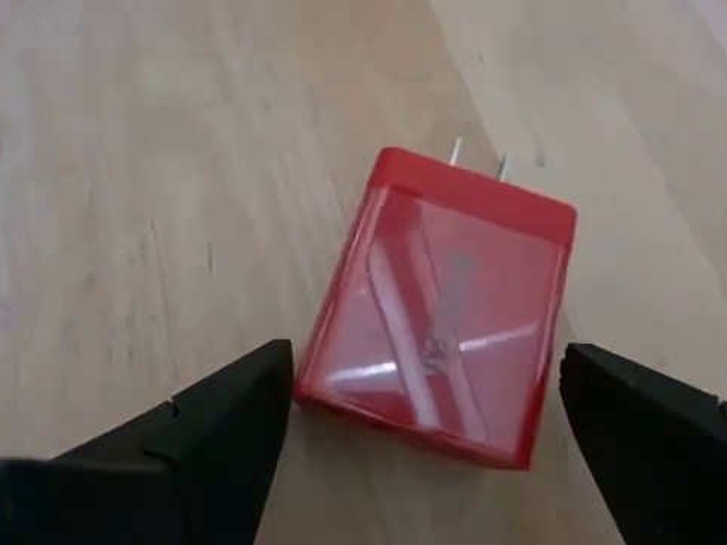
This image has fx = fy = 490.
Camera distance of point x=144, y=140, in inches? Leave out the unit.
4.8
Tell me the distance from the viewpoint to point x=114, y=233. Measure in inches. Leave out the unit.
4.4
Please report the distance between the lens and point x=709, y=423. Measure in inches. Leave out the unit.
2.5
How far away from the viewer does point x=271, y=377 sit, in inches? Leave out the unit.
3.6
